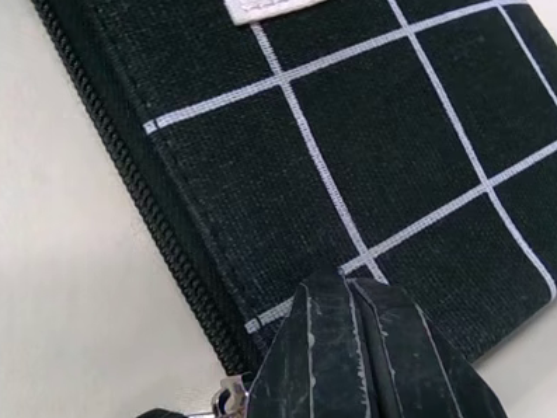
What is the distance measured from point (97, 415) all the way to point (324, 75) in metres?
0.082

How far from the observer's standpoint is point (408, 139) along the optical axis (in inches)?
4.85

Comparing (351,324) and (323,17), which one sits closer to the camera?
(351,324)

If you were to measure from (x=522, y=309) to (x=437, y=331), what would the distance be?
5.9 centimetres

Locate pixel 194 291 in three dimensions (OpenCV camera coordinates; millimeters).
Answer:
(-15, 15, 101)

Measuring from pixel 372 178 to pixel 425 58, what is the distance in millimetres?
39

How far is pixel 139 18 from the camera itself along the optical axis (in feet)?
0.356

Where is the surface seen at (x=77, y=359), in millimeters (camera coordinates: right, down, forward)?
(-38, 29, 106)

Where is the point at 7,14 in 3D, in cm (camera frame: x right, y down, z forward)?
(-5.4, -3.9, 11.4)

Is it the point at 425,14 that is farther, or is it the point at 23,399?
the point at 425,14

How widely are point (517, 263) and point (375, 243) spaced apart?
0.123 ft

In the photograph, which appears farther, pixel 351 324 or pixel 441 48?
pixel 441 48

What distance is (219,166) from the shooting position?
0.104 metres

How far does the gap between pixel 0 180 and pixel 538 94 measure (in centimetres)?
13.3

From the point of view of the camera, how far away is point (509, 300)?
119 millimetres

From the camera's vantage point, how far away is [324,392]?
62mm

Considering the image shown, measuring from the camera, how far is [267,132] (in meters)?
0.110

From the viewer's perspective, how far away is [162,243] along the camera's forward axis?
104mm

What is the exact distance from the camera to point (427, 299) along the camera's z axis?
4.40 inches

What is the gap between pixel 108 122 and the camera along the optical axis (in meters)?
0.108

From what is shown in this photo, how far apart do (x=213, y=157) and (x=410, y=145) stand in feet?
0.150
